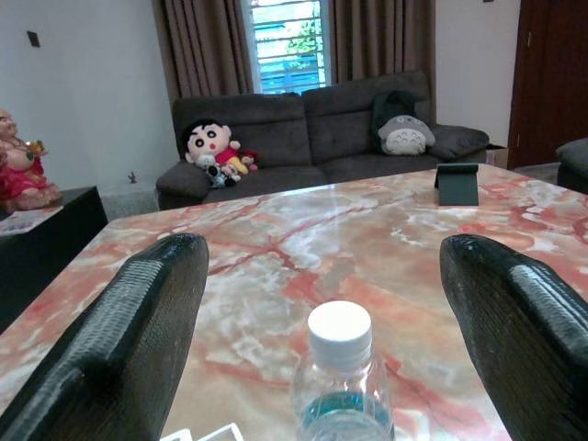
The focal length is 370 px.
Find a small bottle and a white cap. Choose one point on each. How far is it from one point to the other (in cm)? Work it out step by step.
Small bottle: at (340, 392), depth: about 16.5 cm
White cap: at (340, 325), depth: about 16.8 cm
Difference across the image: about 3.0 cm
Depth difference = 16.8 - 16.5 = 0.3 cm
Total distance = sqrt(difference across the image^2 + depth difference^2) = sqrt(3.0^2 + 0.3^2) = 3.0 cm
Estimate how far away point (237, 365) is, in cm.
33.9
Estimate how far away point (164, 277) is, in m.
0.072
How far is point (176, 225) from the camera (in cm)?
72.0
